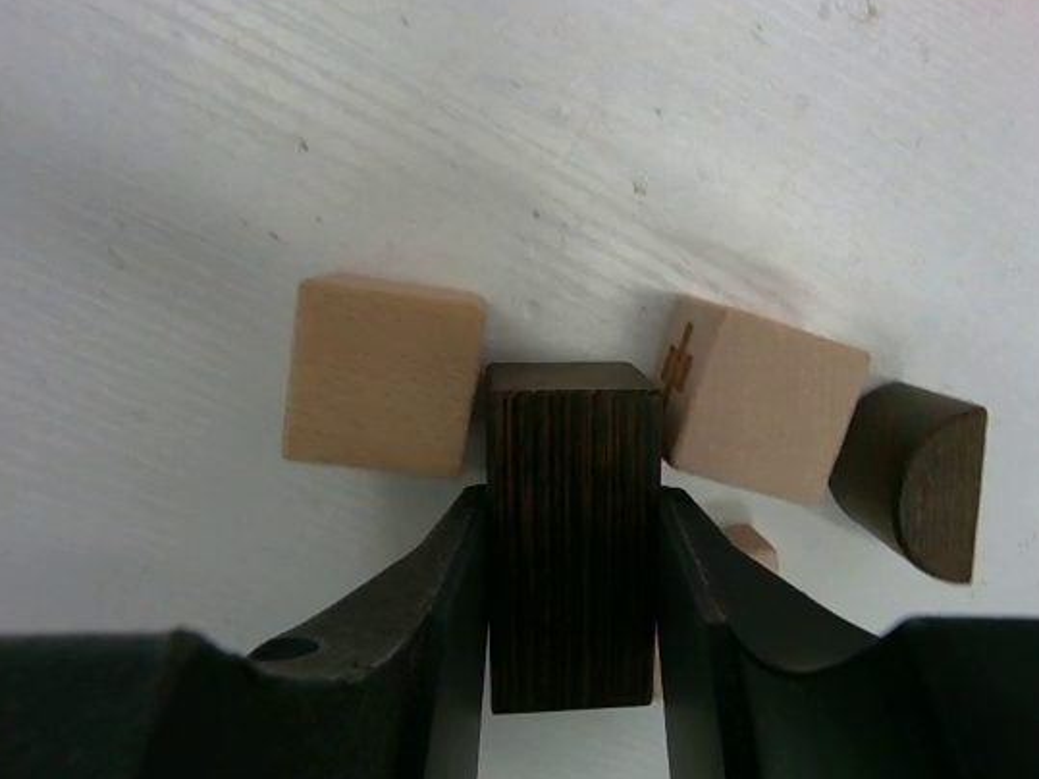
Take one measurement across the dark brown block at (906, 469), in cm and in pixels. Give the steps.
True size ≈ 3.3 cm
Edge pixels: (899, 549), (915, 388)
Size in the image = √((915 − 899)² + (549 − 388)²) = 162 px
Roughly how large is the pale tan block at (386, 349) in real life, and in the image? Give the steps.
True size ≈ 2.9 cm
Edge pixels: (374, 466), (394, 282)
Size in the image = √((394 − 374)² + (466 − 282)²) = 185 px
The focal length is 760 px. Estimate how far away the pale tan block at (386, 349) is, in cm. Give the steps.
Depth = focal length × true size / size in the image = 760 × 2.9 / 185 = 11.9 cm
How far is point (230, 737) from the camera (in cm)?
4.4
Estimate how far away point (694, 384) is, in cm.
12.5
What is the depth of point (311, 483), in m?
0.15
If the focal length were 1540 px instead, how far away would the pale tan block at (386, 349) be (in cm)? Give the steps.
Depth = focal length × true size / size in the image = 1540 × 2.9 / 185 = 24.1 cm
